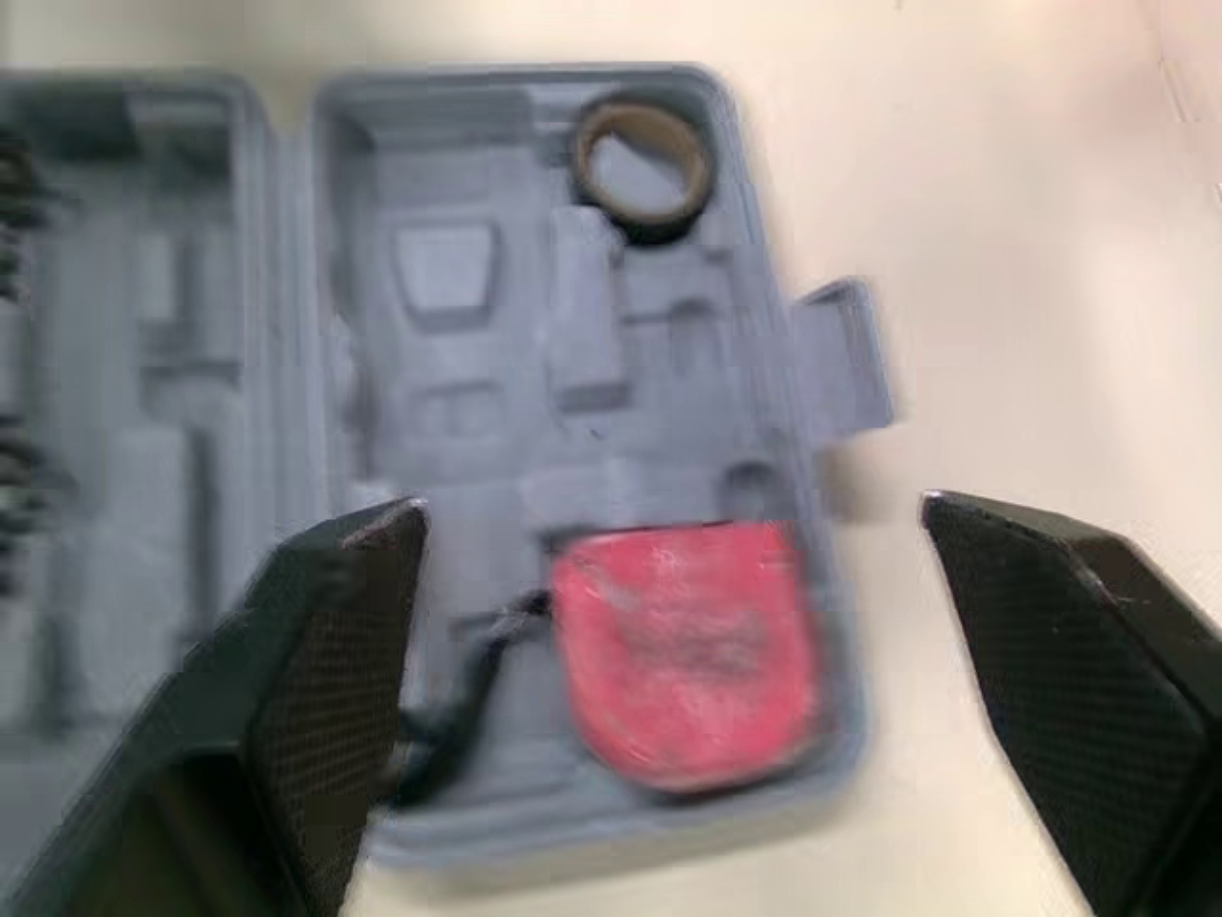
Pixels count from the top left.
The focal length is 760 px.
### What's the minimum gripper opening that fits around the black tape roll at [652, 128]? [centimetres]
4.4

